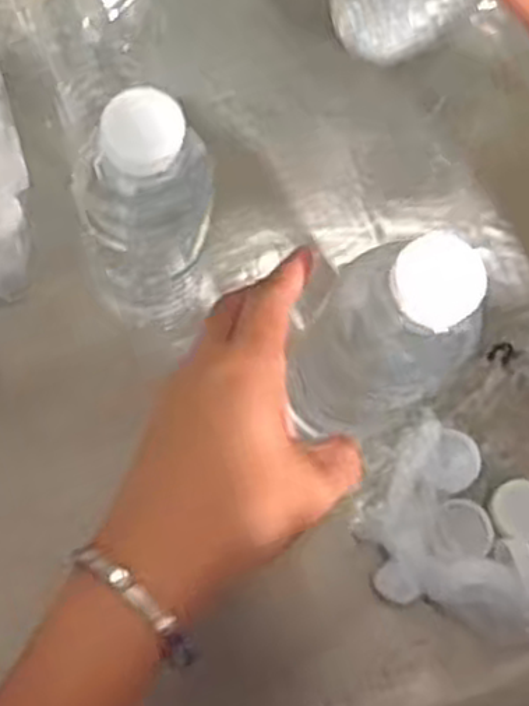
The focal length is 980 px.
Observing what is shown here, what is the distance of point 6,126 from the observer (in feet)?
1.759

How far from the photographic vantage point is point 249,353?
380 millimetres

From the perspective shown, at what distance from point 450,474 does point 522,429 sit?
0.049m

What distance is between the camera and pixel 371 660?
1.749 feet

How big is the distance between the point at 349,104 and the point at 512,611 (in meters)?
0.291

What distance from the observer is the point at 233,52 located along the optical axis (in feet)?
1.971

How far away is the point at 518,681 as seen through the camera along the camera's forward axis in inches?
20.96

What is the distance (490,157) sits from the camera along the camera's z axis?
0.648 metres

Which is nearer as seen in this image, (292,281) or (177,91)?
(292,281)

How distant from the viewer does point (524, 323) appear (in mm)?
565

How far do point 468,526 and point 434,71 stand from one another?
0.942 ft

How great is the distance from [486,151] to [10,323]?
0.325 metres

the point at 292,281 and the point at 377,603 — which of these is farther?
the point at 377,603

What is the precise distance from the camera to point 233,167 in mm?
579

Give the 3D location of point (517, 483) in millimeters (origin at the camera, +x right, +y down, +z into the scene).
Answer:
(128, 64, 545)

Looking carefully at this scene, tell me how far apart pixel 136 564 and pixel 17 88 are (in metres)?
0.329

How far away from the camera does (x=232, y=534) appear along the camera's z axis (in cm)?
34.5

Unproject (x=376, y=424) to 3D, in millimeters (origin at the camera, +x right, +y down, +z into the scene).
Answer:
(58, 36, 554)

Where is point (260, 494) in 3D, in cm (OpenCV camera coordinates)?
(-0.3, 4.7, 35.4)

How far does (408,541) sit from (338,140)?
22.9 centimetres
